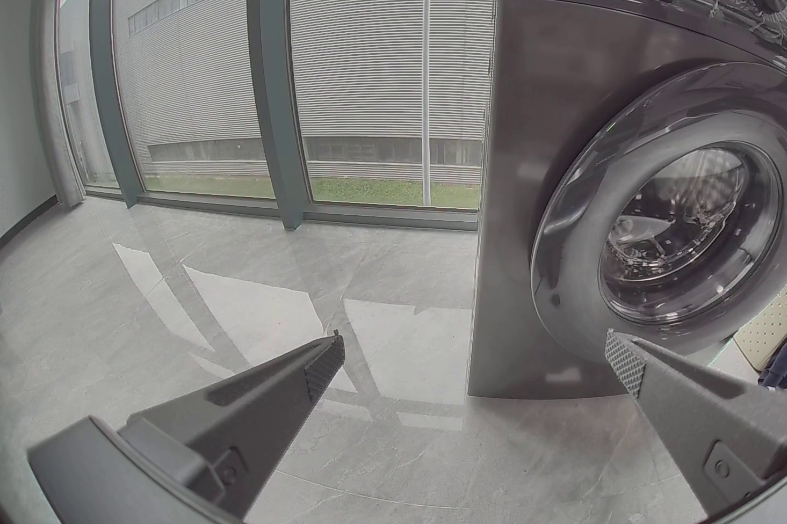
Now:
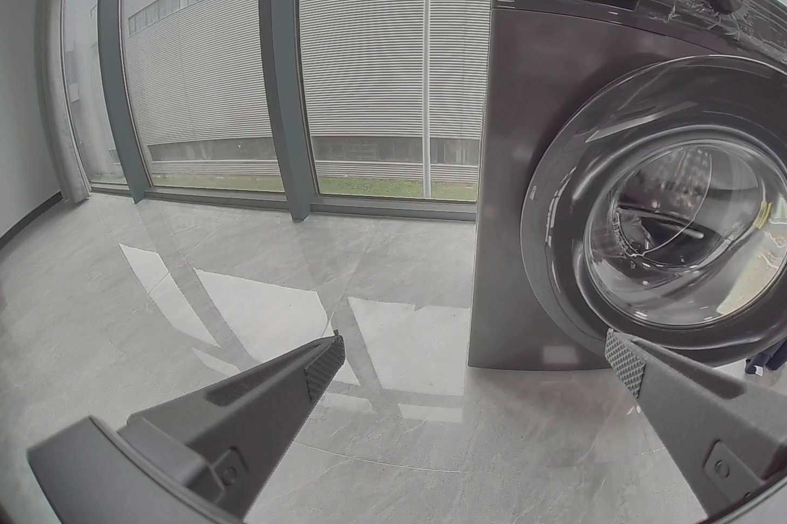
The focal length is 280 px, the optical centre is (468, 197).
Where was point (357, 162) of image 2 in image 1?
[351, 169]
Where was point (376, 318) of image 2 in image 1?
[372, 338]
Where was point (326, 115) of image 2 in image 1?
[323, 115]
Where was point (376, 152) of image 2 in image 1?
[371, 158]
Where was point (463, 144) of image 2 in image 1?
[463, 145]
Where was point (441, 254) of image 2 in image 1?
[439, 268]
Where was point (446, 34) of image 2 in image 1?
[445, 34]
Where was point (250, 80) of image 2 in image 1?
[240, 83]
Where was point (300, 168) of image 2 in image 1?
[291, 173]
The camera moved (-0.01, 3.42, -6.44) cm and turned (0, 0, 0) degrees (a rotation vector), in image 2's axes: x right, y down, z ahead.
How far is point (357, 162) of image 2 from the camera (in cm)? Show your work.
Same point in image 1: (351, 169)
Lens distortion: small
Corrected for the turn = (351, 169) rotated by (0, 0, 0) degrees = (351, 169)
Shift in y = 169 - 162 = 7 px, too small to triangulate
Depth: about 119.3 cm
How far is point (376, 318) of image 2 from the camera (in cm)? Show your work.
Same point in image 1: (372, 338)
Lens distortion: too large to triangulate
Depth: about 73.7 cm
